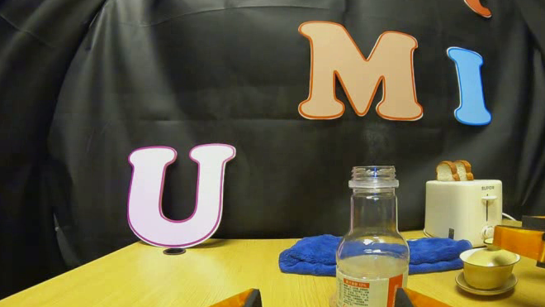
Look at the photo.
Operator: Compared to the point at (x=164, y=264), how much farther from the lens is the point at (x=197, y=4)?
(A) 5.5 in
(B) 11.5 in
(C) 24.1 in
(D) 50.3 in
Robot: (B) 11.5 in
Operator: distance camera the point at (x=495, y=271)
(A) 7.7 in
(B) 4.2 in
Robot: (A) 7.7 in
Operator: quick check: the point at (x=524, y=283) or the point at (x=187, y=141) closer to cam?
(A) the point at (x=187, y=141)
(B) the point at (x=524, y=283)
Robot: (B) the point at (x=524, y=283)
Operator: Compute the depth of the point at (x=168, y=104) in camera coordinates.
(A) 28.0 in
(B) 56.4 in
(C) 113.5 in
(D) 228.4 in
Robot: (A) 28.0 in
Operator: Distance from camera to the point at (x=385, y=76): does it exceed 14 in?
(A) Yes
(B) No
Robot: (A) Yes
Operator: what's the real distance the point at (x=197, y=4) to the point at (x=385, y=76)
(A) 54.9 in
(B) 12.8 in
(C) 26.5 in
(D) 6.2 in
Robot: (C) 26.5 in
